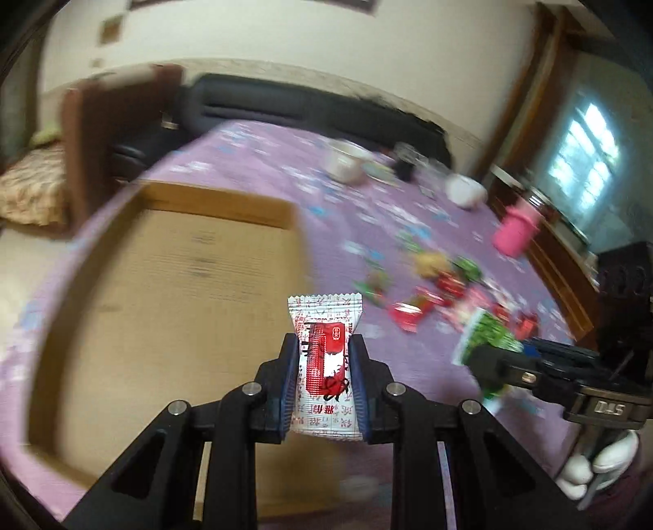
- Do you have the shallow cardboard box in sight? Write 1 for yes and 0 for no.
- 1
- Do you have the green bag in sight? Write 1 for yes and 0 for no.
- 1
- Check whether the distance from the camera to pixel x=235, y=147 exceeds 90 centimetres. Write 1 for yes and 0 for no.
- 0
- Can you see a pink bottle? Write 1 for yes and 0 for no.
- 1
